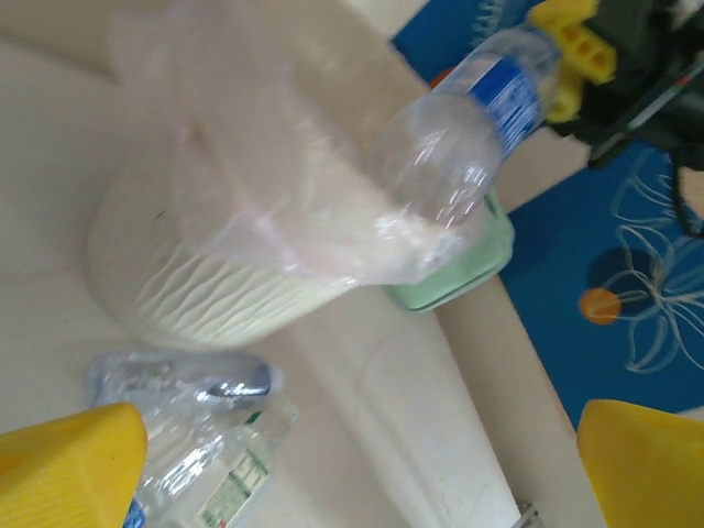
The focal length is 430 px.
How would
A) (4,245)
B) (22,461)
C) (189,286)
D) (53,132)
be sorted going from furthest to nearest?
1. (53,132)
2. (4,245)
3. (189,286)
4. (22,461)

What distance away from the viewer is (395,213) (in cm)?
24.8

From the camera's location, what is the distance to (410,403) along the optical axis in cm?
65.8

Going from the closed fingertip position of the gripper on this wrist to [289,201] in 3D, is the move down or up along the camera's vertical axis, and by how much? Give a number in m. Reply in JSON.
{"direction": "up", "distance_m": 0.069}

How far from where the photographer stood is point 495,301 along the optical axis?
0.84 metres

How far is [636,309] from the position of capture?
0.69m

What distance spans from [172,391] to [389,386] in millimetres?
365

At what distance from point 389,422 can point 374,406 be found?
34 mm

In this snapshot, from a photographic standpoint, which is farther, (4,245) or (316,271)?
(4,245)

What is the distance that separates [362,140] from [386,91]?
0.06 meters

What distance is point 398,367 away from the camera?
26.85 inches

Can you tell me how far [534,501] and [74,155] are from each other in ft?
2.89

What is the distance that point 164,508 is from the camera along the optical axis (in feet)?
1.02

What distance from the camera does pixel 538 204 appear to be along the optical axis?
80.6cm

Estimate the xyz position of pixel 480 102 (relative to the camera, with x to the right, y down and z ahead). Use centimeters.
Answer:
(6.2, -7.8, 20.9)

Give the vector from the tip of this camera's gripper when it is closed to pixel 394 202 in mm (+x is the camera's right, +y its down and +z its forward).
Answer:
(22, -69, 152)

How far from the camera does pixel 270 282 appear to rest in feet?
1.05

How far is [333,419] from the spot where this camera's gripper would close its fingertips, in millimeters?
470

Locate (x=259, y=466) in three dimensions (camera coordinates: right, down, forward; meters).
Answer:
(-0.081, 0.176, 0.372)

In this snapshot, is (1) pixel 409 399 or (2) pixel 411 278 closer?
(2) pixel 411 278

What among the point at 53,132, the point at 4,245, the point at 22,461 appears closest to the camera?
the point at 22,461

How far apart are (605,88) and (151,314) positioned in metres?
0.39

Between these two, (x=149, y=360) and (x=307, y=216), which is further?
(x=149, y=360)

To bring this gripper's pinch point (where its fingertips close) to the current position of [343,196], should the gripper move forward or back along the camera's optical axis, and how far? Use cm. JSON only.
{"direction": "forward", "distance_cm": 14.4}

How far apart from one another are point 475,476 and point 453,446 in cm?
6.1

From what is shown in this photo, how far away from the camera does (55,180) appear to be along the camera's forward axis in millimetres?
433

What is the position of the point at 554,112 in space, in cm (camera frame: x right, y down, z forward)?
(13.5, -10.1, 28.7)
